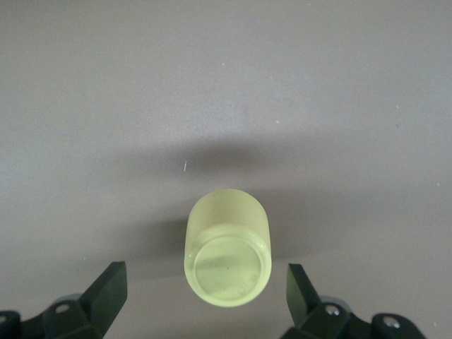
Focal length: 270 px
sideways and up-down gripper shift to the yellow cup at <228, 252>:
Right 1.1 cm and up 0.9 cm.
the yellow cup at <228, 252> depth (from camera):
16.8 cm.
